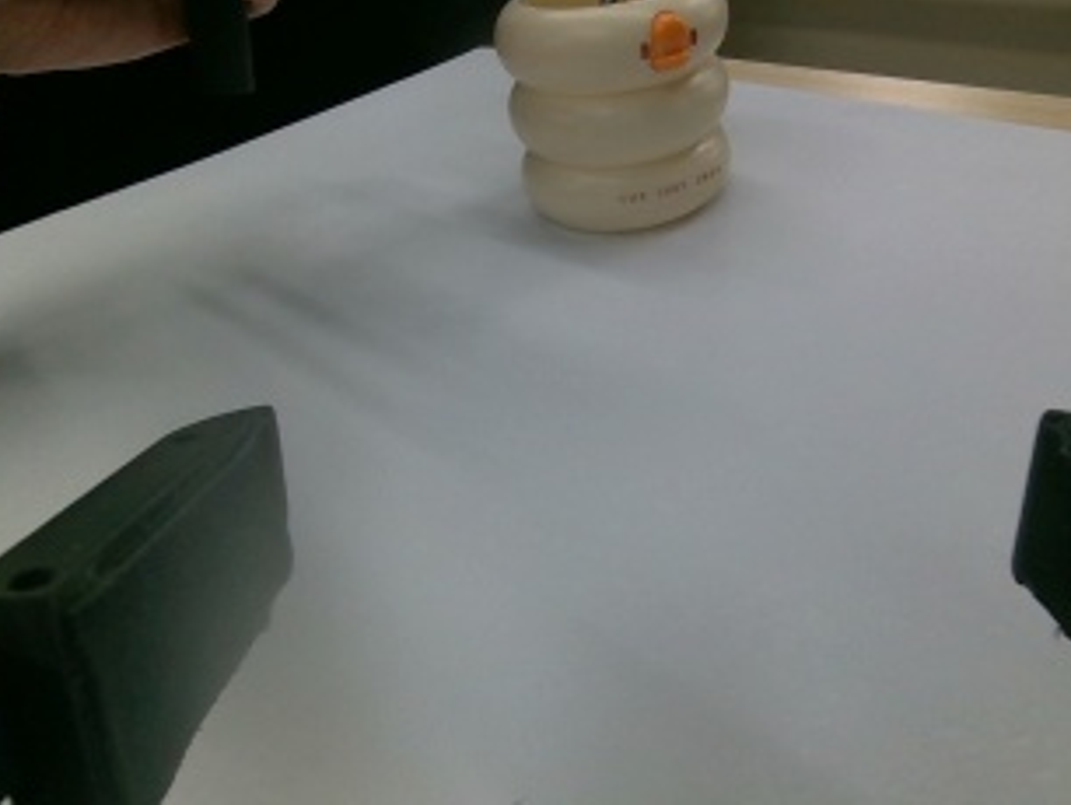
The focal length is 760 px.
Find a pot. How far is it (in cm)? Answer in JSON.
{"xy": [621, 124], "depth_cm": 31.8}
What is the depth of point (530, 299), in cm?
32.1
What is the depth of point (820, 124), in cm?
42.3
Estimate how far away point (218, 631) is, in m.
0.074
